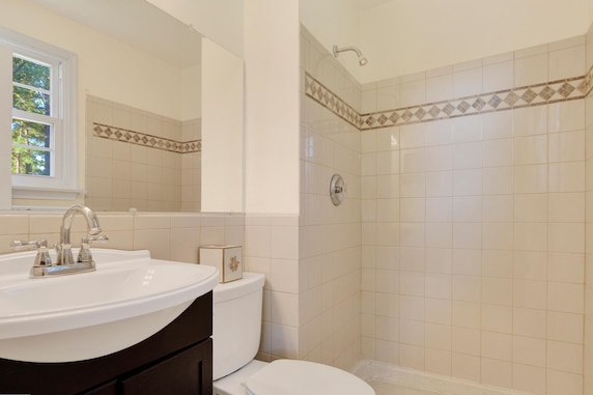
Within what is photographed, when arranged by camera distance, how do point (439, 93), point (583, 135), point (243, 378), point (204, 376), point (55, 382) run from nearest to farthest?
point (55, 382) → point (204, 376) → point (243, 378) → point (583, 135) → point (439, 93)

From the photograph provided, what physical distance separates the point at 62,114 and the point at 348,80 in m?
1.60

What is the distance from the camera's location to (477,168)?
1991mm

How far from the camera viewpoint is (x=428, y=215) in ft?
6.94

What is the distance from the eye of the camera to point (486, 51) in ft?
6.51

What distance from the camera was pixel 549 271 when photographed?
1830 millimetres

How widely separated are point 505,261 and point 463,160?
0.61 meters

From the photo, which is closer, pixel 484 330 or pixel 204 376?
pixel 204 376

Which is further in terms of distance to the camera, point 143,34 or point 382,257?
point 382,257

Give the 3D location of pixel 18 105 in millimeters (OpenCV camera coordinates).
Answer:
(-802, -266, 970)

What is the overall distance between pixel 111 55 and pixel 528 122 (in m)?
2.04

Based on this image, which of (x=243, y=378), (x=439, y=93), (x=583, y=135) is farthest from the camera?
(x=439, y=93)

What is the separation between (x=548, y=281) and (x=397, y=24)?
1.75 metres

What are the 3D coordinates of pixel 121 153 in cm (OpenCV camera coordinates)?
(-66, -16, 127)

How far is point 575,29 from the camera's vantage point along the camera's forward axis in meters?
1.79

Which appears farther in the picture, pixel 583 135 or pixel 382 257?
pixel 382 257

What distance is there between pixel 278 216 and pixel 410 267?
1.01 m

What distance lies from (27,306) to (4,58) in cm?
70

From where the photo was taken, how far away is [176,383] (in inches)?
33.3

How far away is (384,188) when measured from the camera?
2.26 m

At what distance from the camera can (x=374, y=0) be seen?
224 cm

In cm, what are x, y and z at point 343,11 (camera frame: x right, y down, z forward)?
(29, -115, 212)

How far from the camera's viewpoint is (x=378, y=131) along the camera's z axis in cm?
229
